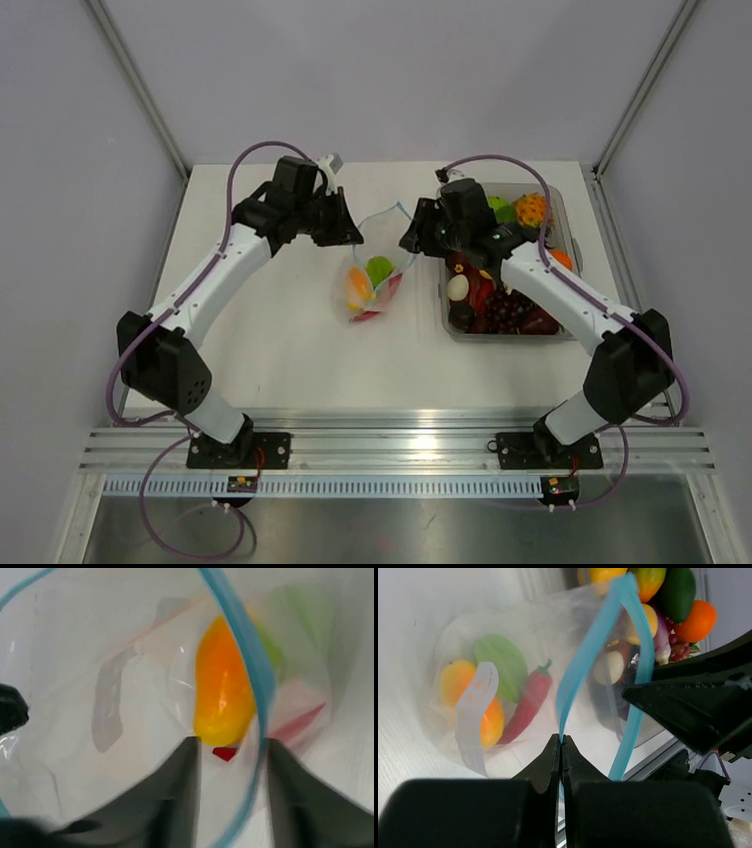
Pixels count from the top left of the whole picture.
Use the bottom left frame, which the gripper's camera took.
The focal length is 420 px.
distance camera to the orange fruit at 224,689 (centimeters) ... 31
